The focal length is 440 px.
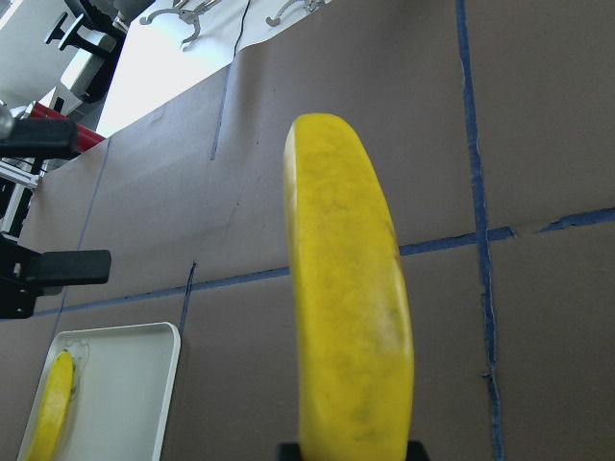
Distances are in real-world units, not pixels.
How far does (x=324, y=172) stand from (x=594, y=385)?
26.5 centimetres

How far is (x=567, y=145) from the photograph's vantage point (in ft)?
1.16

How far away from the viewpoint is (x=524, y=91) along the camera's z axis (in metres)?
0.40

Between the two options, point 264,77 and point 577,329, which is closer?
point 577,329

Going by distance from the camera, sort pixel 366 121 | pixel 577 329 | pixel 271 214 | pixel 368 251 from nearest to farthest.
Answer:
pixel 368 251, pixel 577 329, pixel 366 121, pixel 271 214

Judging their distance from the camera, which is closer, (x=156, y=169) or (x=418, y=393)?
(x=418, y=393)

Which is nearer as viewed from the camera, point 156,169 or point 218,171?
point 218,171

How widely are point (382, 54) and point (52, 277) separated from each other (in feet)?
1.38

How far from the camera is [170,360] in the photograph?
1.892 ft

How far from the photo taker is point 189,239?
65.4 centimetres

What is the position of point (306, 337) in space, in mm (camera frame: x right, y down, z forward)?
(-1, 29, 119)

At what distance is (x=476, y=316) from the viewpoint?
352 mm

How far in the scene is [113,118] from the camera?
134.3 cm

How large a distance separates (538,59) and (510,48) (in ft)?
0.11

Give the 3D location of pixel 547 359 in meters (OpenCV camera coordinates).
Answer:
(0.167, 0.092, 0.311)

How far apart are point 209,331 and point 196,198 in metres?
0.22

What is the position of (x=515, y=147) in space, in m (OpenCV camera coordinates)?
(0.178, -0.070, 0.381)

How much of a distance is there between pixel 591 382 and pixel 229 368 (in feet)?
1.17

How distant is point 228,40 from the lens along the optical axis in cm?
103.6

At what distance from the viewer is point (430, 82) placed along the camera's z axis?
1.533 ft

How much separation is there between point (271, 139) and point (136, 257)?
314 mm

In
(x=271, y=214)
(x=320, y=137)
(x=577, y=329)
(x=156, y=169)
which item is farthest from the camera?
(x=156, y=169)

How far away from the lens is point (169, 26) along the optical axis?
1324mm
